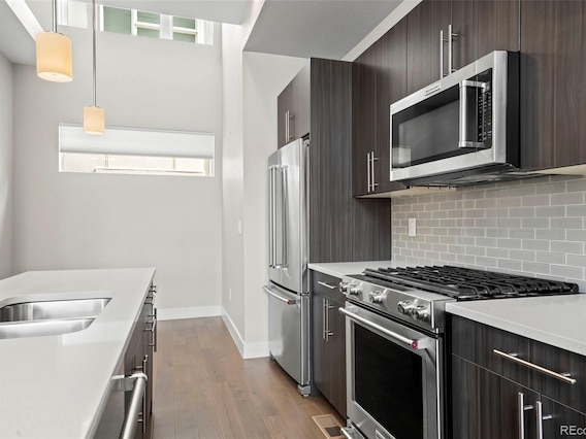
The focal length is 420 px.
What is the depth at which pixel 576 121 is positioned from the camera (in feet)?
4.52

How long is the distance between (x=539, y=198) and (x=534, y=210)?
0.06m

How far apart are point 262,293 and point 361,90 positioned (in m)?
2.03

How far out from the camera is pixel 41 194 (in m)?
5.04

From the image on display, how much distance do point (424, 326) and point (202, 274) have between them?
4.38 meters

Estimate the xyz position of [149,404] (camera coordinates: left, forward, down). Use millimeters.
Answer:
(830, 2423, 1070)

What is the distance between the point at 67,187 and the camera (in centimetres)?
513

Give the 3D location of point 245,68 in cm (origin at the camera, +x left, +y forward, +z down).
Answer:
(44, 389, -140)

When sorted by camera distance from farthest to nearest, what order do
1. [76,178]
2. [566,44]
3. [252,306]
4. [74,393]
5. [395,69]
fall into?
[76,178], [252,306], [395,69], [566,44], [74,393]

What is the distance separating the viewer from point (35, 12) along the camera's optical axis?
4.90 m

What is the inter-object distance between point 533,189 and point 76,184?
16.3 ft

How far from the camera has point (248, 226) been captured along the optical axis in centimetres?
391

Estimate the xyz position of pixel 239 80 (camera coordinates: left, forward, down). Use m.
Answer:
(0.51, 4.00, -1.33)

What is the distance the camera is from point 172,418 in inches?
105

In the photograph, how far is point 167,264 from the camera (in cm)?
548

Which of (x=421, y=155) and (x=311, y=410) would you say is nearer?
(x=421, y=155)

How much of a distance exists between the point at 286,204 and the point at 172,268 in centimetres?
280

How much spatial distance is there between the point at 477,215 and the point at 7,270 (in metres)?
5.00

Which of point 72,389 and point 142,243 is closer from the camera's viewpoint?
point 72,389

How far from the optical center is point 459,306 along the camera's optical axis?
146cm

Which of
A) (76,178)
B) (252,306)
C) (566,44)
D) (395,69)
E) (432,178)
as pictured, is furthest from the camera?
(76,178)

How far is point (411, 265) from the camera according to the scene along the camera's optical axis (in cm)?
283

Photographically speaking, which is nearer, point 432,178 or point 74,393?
point 74,393
